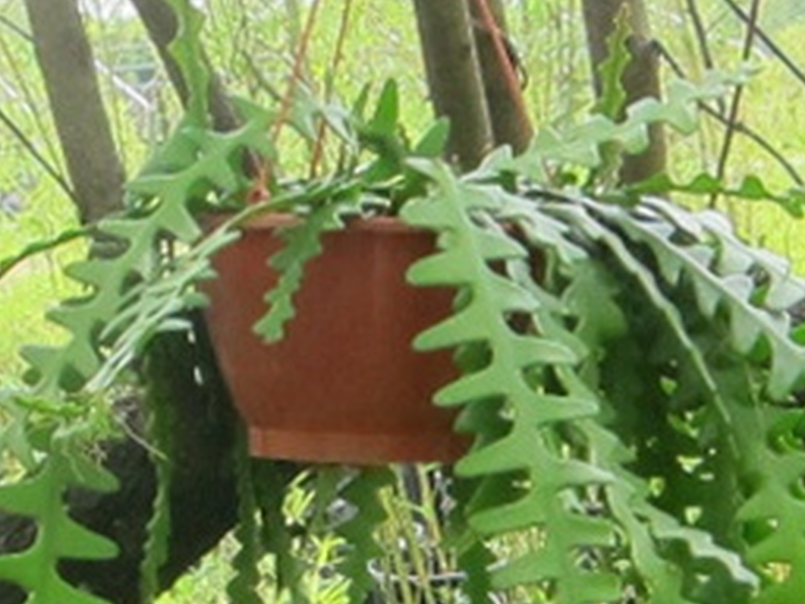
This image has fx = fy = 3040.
the terracotta pot located at column 338, row 347 distance from lens:
2.1 m
spatial distance the terracotta pot located at column 338, row 347 to the surface at column 621, row 268:
0.2 m
the surface at column 668, row 284 z distance from camera:
2.1 m
